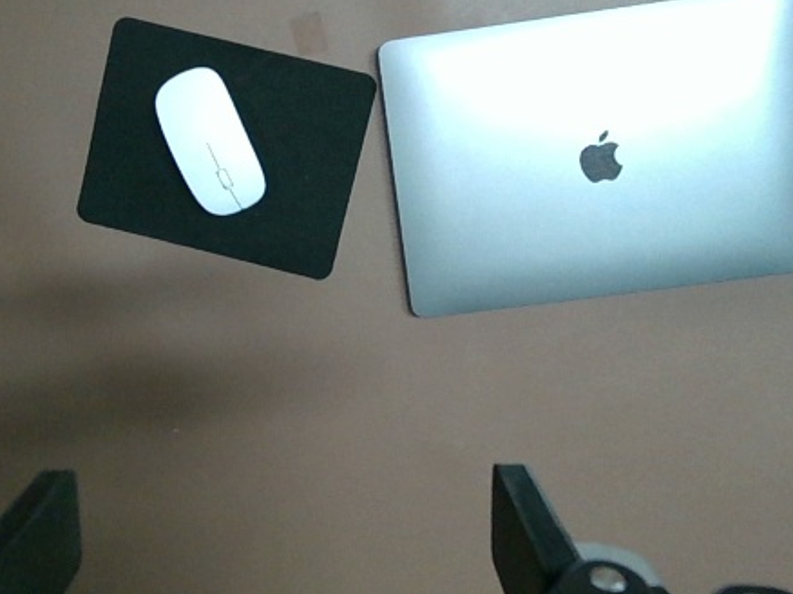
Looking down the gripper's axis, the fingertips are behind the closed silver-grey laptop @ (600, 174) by 0.363 m.
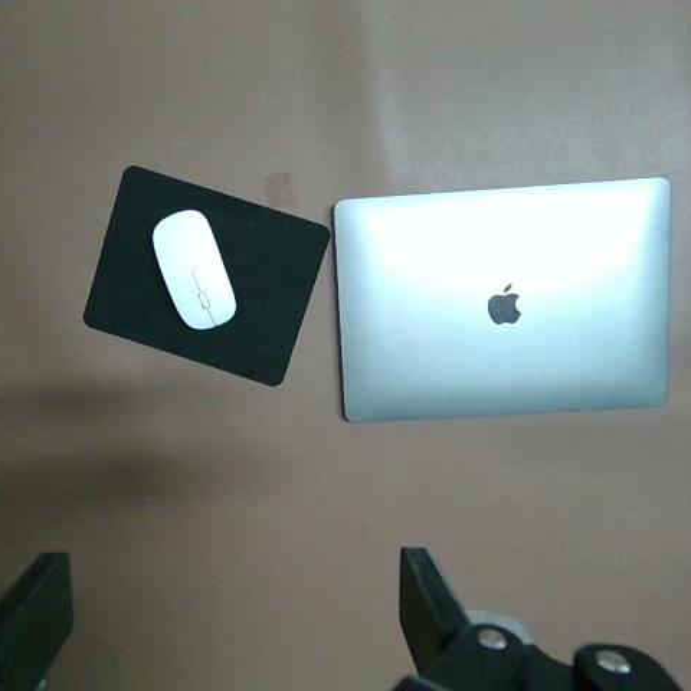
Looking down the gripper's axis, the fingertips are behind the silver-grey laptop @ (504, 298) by 0.361 m.
